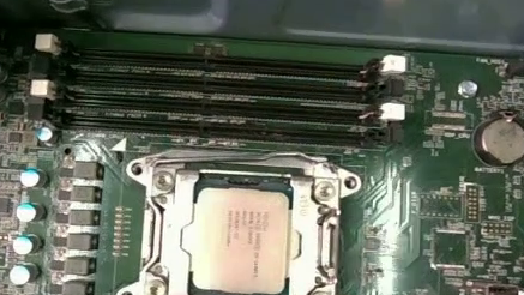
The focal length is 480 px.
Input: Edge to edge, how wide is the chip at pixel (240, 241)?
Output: I'd say 41 mm.
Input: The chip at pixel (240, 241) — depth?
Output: The depth is 199 mm.
